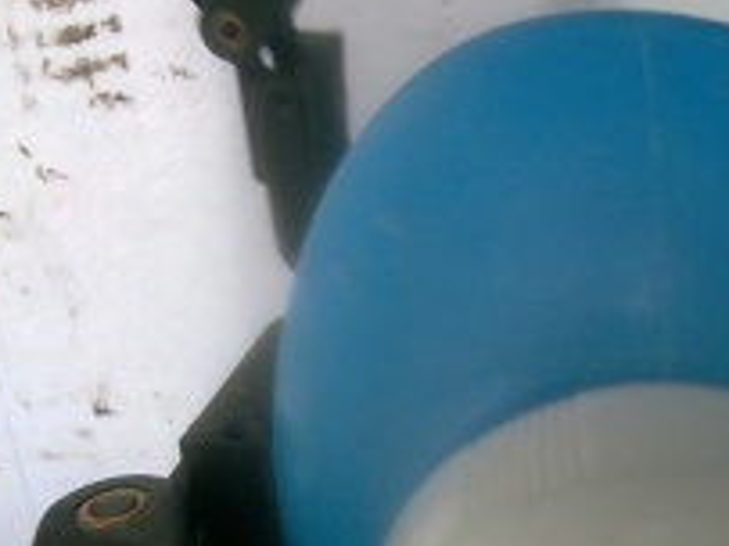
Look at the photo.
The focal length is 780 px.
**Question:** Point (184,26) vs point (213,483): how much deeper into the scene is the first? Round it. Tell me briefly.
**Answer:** I'd say 7in.

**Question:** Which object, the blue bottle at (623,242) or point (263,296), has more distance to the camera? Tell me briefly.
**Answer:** Point (263,296) lies farther out.

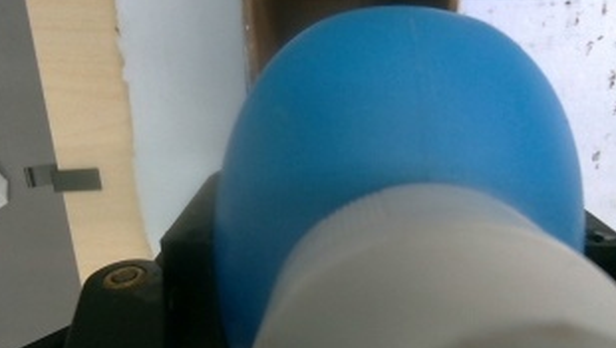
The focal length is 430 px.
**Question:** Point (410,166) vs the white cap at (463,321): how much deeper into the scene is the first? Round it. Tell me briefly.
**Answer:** I'd say 1in.

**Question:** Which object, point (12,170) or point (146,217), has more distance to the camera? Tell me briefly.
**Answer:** Point (12,170) lies farther out.

